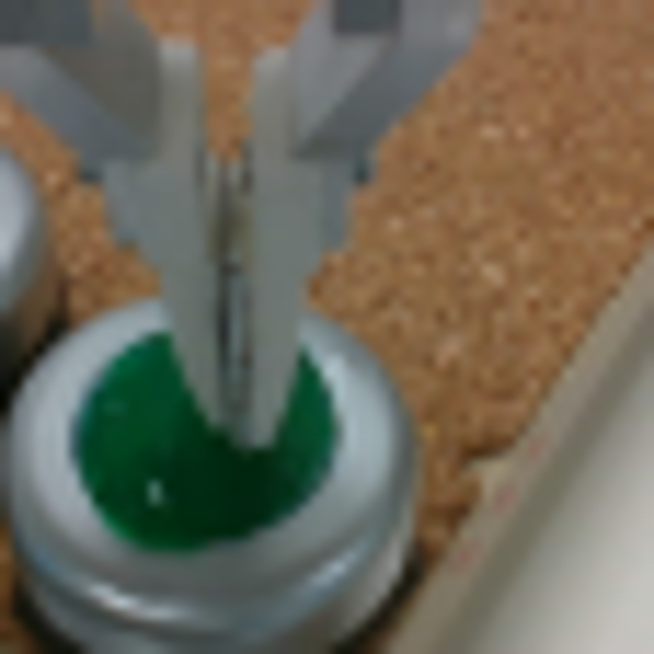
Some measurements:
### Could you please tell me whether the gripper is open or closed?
Closed, or very nearly so

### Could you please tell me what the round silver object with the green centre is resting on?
It is resting on a brown, speckled surface that looks like cork.

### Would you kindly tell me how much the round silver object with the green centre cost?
I'm sorry, but I can't tell its price from a photo.

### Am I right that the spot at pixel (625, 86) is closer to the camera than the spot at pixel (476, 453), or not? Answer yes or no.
No.

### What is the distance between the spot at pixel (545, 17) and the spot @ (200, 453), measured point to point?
Approx. 19.1 centimetres.

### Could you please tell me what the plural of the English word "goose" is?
Geese

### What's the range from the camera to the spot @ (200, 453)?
Approx. 17.6 centimetres.

